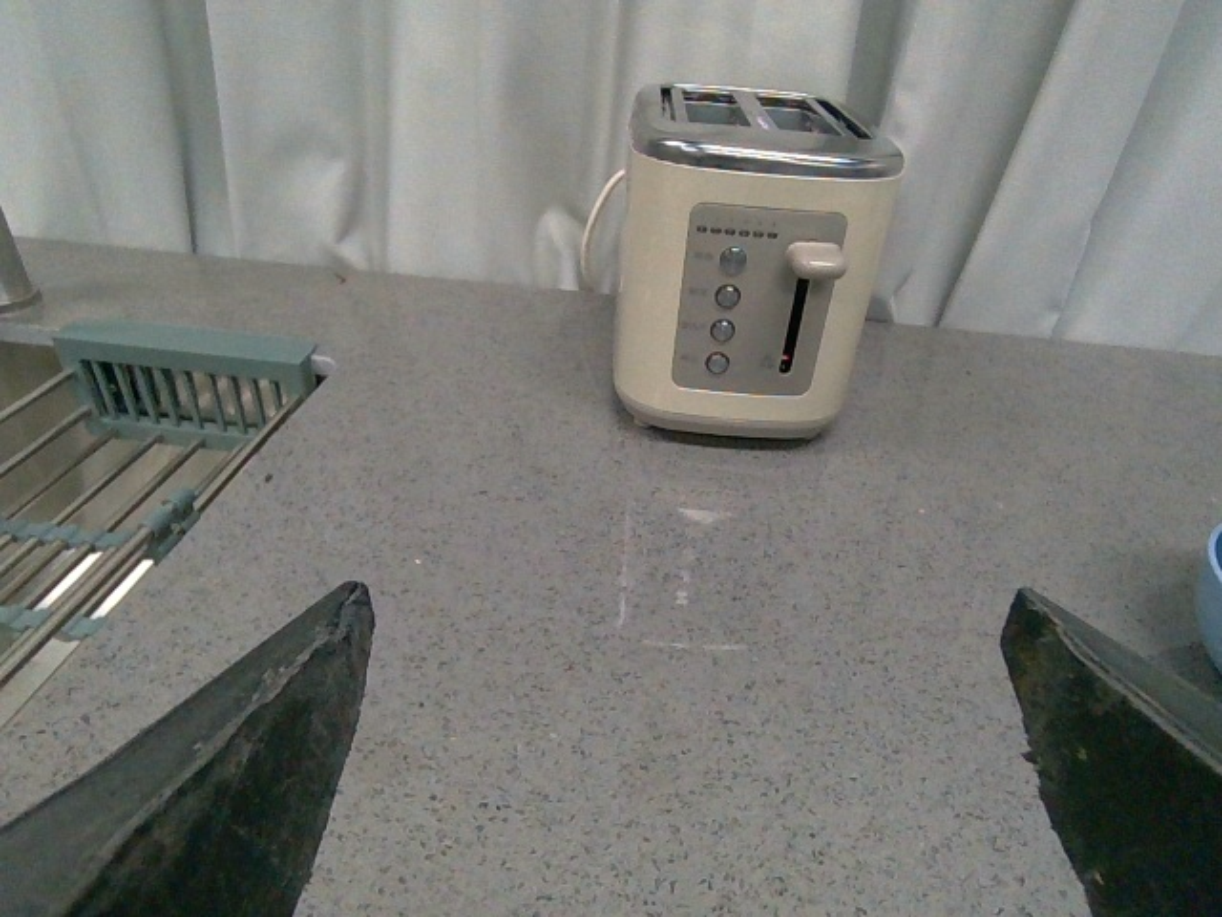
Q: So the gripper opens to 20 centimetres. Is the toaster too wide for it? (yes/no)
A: No.
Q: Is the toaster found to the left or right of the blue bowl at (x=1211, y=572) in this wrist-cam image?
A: left
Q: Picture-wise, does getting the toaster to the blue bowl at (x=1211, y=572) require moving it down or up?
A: down
